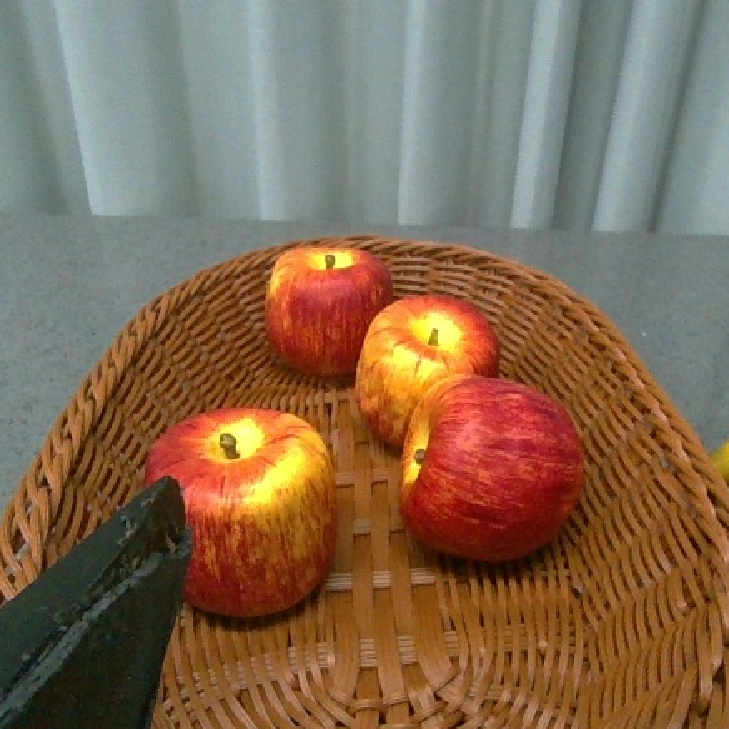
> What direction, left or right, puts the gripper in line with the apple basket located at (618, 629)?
right
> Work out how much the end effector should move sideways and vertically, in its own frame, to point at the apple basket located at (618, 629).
68 mm to the right, 126 mm down
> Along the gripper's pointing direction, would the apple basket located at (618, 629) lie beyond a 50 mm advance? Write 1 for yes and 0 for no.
1
